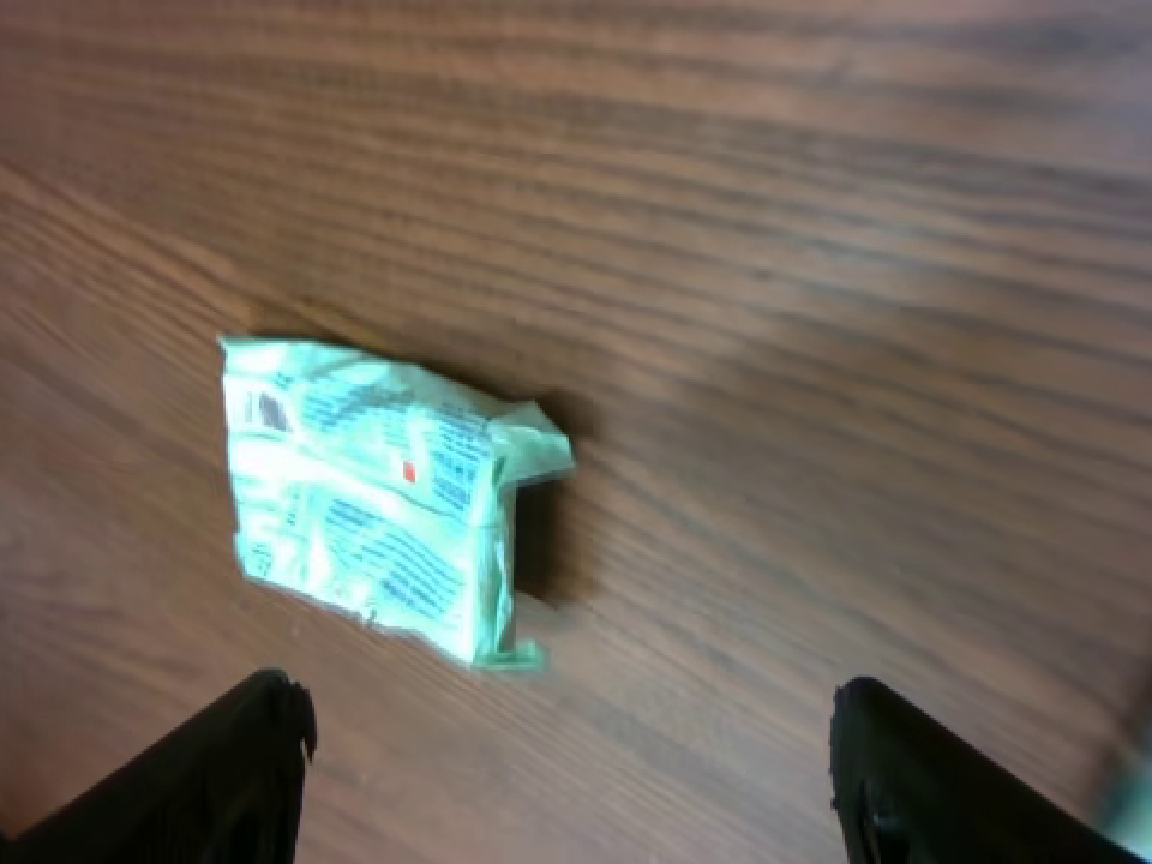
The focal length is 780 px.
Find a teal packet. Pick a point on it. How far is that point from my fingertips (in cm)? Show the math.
Where the fingertips would meet: pixel (584, 714), depth ≈ 9.5 cm
Teal packet: pixel (382, 457), depth ≈ 19.8 cm
Ahead = object depth - fingertip depth = 19.8 - 9.5 = 10.3 cm
Right of the fingertips ≈ -5.1 cm
Down from the fingertips ≈ -2.8 cm
Total distance = √(ahead² + right² + down²) = √(10.3² + (-5.1)² + (-2.8)²) = 11.8 cm
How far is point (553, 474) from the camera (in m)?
0.211
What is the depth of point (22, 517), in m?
0.333
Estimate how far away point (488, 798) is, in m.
0.254
